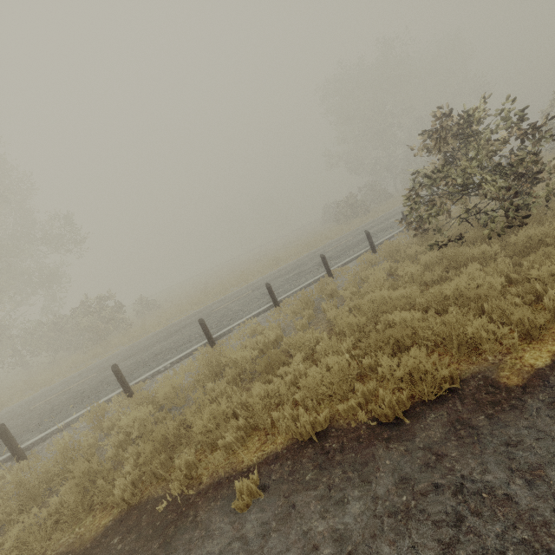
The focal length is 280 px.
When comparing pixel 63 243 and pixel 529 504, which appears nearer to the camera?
pixel 529 504

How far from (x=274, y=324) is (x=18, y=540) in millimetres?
5765

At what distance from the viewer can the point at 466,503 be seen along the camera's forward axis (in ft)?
8.30

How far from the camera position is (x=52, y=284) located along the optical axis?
2348 cm

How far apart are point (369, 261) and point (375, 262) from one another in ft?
0.86

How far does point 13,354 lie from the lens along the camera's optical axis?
19375 mm

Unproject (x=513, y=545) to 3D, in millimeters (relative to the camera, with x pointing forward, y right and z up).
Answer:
(2164, 1843, -2093)

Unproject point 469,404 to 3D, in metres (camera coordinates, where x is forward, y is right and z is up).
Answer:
(3.41, 2.36, -1.56)

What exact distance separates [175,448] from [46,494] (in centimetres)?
249

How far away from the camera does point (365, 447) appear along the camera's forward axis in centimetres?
346

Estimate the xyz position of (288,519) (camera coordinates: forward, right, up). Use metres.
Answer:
(3.04, 0.12, -2.65)

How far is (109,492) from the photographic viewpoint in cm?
436

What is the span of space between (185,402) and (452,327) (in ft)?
17.8

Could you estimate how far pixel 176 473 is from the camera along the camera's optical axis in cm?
402

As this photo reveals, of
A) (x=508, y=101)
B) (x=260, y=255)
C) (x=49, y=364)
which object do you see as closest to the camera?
(x=508, y=101)

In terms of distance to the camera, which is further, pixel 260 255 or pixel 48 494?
pixel 260 255

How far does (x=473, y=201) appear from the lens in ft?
38.3

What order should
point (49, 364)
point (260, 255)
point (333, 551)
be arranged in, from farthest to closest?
point (260, 255) → point (49, 364) → point (333, 551)

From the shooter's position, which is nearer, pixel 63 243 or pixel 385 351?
pixel 385 351

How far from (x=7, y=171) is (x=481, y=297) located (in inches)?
1261

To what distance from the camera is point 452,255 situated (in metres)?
6.83

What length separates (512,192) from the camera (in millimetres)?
6293

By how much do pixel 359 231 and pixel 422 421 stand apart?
16.3 metres
